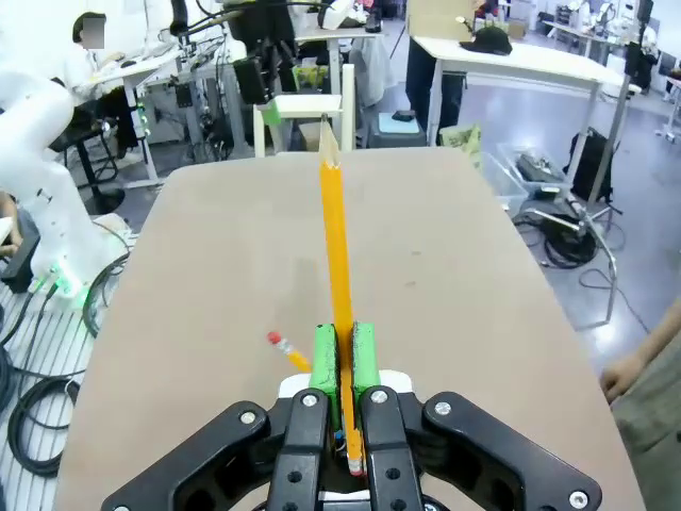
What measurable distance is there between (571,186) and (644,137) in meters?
2.232

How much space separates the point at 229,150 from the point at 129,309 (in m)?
2.079

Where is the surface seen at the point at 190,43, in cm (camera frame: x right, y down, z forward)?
(-103.5, -151.8, 220.5)

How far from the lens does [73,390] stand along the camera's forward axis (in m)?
0.484

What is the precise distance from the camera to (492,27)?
1.455m

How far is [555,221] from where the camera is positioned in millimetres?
1822

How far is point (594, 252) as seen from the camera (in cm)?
171.7

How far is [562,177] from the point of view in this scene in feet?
6.643

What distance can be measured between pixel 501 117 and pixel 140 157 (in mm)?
3004

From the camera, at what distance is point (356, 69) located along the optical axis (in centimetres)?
277.4

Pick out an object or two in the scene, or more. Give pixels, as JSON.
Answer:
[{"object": "orange pen", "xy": [333, 233]}]

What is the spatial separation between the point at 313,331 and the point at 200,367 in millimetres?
132

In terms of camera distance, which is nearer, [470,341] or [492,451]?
[492,451]

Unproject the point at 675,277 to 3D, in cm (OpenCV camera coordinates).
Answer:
(190.1, 7.6, 159.9)

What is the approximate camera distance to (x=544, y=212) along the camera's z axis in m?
1.881

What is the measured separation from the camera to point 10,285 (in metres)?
0.637

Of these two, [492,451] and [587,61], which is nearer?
[492,451]

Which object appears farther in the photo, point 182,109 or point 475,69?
point 182,109
